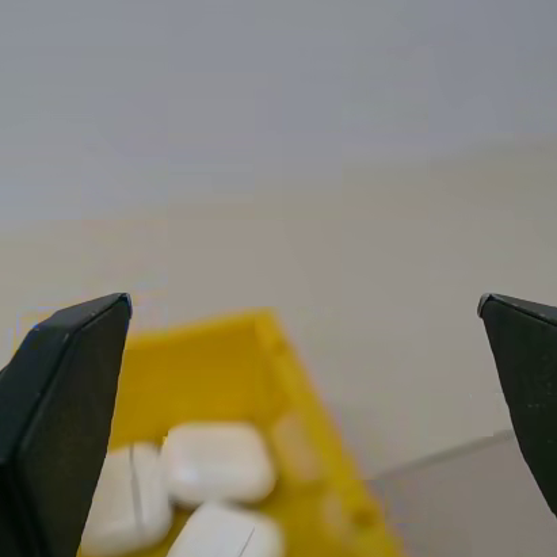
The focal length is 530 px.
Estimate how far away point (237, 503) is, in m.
0.227
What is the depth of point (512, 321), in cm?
9.0
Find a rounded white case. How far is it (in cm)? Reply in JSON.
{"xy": [214, 461], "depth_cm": 23.6}
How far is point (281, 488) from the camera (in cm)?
23.2
